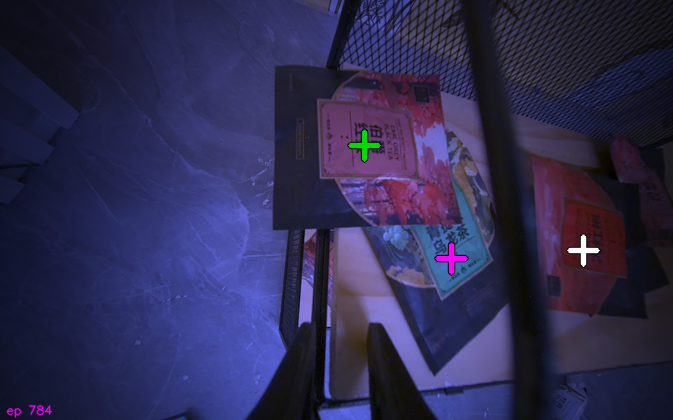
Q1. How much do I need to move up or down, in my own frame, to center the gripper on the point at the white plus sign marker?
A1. Up 0.9 centimeters.

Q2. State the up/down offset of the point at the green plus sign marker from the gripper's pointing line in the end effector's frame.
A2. Up 6.3 centimeters.

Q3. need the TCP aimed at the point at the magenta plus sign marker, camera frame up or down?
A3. Up.

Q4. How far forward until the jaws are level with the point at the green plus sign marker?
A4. 4.4 centimeters.

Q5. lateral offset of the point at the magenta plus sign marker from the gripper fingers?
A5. Right 5.3 centimeters.

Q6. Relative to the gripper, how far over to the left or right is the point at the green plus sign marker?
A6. Right 1.2 centimeters.

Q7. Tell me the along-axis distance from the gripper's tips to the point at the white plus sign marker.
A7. 4.3 centimeters.

